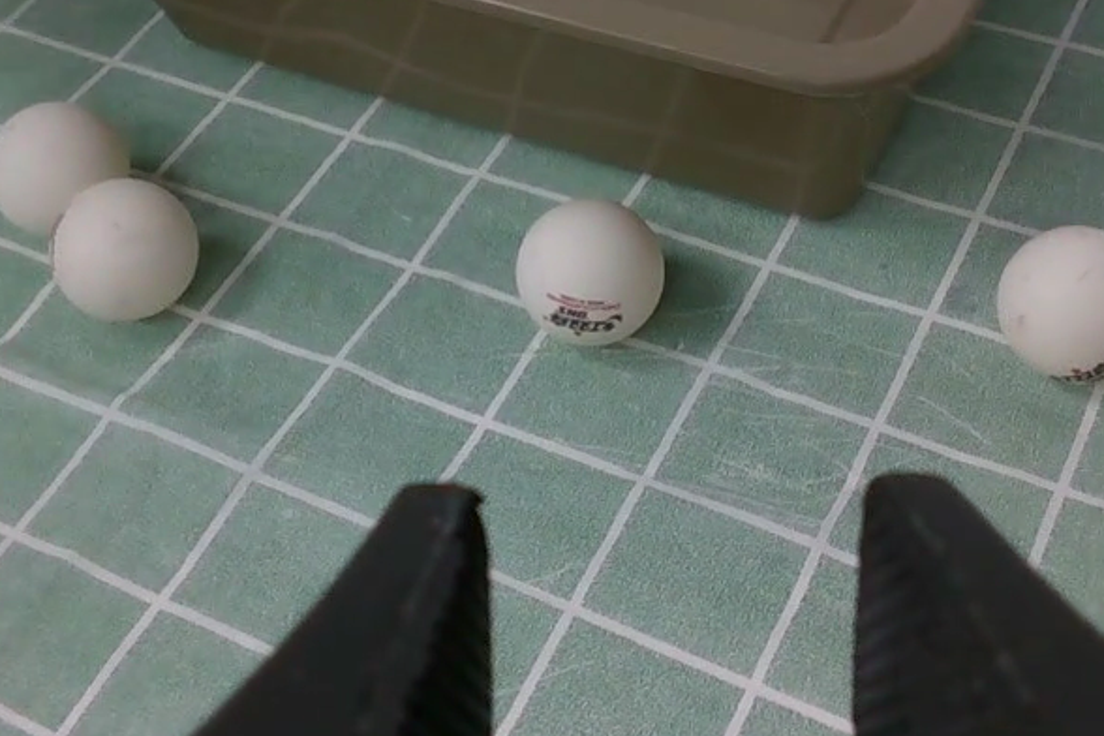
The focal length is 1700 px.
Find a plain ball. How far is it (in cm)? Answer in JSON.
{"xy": [1078, 282], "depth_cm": 42.4}
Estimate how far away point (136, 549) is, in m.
0.44
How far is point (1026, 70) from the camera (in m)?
0.53
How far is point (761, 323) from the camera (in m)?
0.47
